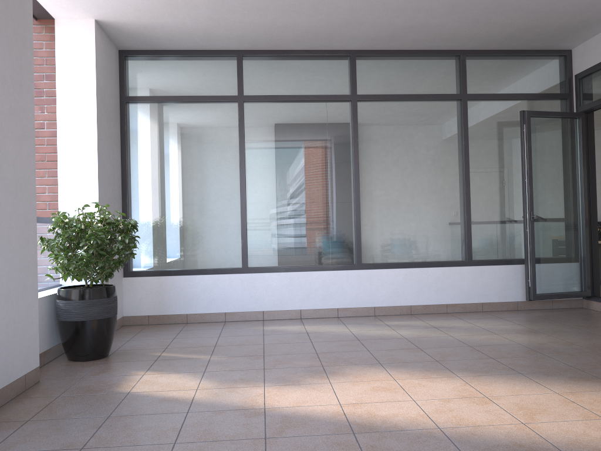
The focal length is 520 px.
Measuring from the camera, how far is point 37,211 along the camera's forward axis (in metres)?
4.65

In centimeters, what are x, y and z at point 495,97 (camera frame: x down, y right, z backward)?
(-143, 217, -580)

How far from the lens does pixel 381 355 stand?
3824 mm

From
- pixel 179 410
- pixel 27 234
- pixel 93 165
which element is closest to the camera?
pixel 179 410

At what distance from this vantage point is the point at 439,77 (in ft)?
19.0

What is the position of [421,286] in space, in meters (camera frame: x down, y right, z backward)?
(0.67, 1.31, -5.66)

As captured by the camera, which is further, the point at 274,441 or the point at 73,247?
the point at 73,247

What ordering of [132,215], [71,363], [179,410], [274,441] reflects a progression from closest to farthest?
[274,441] → [179,410] → [71,363] → [132,215]

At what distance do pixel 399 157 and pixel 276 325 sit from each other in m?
2.27

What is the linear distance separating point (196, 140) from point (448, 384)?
368 cm

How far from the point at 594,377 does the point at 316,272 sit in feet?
9.68

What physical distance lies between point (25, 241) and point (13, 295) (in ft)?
1.18

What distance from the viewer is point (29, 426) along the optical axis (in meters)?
2.56

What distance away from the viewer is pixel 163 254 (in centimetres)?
552

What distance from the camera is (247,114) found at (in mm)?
5611

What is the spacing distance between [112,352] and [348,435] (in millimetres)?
2507

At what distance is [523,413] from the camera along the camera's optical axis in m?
2.56

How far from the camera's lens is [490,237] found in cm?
579

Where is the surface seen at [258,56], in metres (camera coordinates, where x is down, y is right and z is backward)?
(-1.83, -0.45, -5.63)

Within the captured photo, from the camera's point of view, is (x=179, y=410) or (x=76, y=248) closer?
(x=179, y=410)

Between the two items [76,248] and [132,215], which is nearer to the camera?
[76,248]

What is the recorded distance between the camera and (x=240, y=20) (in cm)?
482

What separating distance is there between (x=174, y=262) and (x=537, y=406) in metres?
3.88
